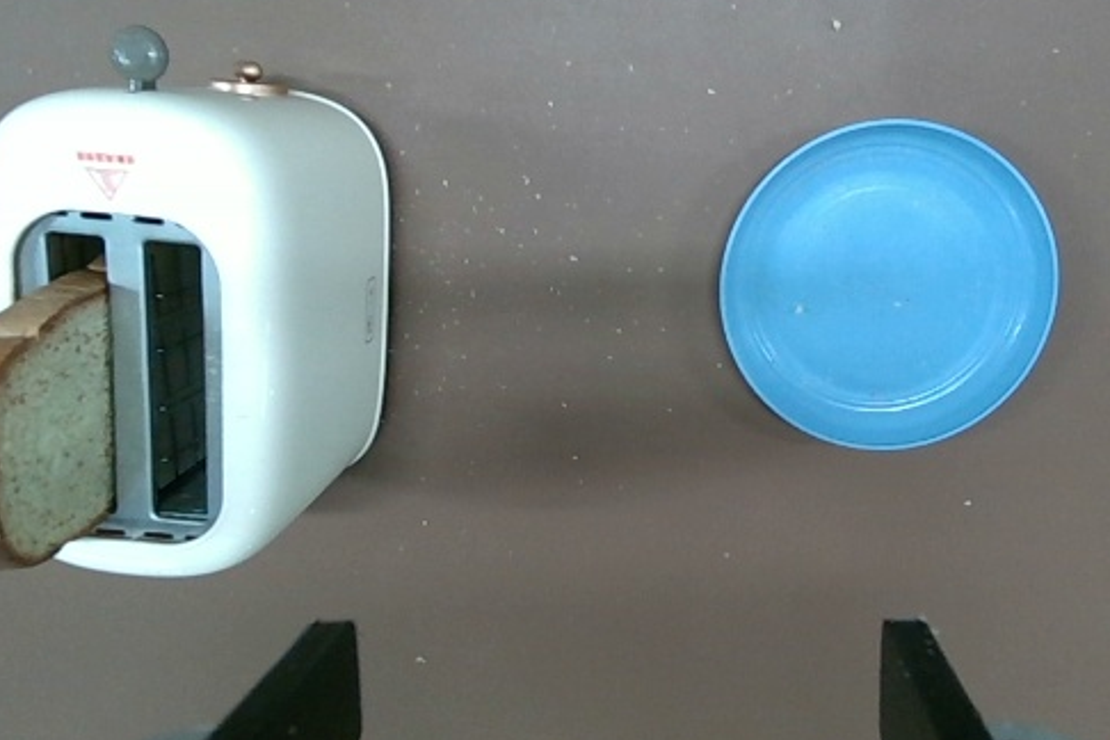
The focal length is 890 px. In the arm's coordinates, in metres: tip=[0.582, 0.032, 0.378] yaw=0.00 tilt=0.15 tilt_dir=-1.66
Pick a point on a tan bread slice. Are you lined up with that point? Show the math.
Tan bread slice: pixel (23, 387)
Spot straight below the gripper: (669, 256)
Error right in the picture ≈ -0.241 m
Error up in the picture ≈ -0.006 m
Picture right, in the arm's axes = (cos(yaw), sin(yaw)) = (cos(0.00), sin(0.00)) = (1.000, 0.000)
Picture up, in the arm's axes = (-sin(yaw), cos(yaw)) = (0.000, 1.000)
Move = error right × picture right + error up × picture up = -0.241 × (1.000, 0.000) + (-0.006) × (0.000, 1.000) = (-0.241, -0.006) m
Target = tip + move = (0.582, 0.032) + (-0.241, -0.006) = (0.341, 0.026) m
Length of the move = √((-0.241)² + (-0.006)²) = 0.241 m
Lined up (within 0.02 m)? 0.241 ≥ 0.02, so no
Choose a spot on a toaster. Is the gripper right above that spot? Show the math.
Toaster: pixel (227, 197)
Spot straight below the gripper: (669, 256)
Error right in the picture ≈ -0.181 m
Error up in the picture ≈ 0.059 m
Picture right, in the arm's axes = (cos(yaw), sin(yaw)) = (cos(0.00), sin(0.00)) = (1.000, 0.000)
Picture up, in the arm's axes = (-sin(yaw), cos(yaw)) = (0.000, 1.000)
Move = error right × picture right + error up × picture up = -0.181 × (1.000, 0.000) + 0.059 × (0.000, 1.000) = (-0.181, 0.059) m
Target = tip + move = (0.582, 0.032) + (-0.181, 0.059) = (0.401, 0.091) m
Length of the move = √((-0.181)² + 0.059²) = 0.190 m
Lined up (within 0.02 m)? 0.190 ≥ 0.02, so no
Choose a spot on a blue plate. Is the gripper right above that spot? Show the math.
Blue plate: pixel (891, 259)
Spot straight below the gripper: (669, 256)
Error right in the picture ≈ 0.134 m
Error up in the picture ≈ -0.003 m
Picture right, in the arm's axes = (cos(yaw), sin(yaw)) = (cos(0.00), sin(0.00)) = (1.000, 0.000)
Picture up, in the arm's axes = (-sin(yaw), cos(yaw)) = (0.000, 1.000)
Move = error right × picture right + error up × picture up = 0.134 × (1.000, 0.000) + (-0.003) × (0.000, 1.000) = (0.134, -0.003) m
Target = tip + move = (0.582, 0.032) + (0.134, -0.003) = (0.716, 0.029) m
Length of the move = √(0.134² + (-0.003)²) = 0.134 m
Lined up (within 0.02 m)? 0.134 ≥ 0.02, so no
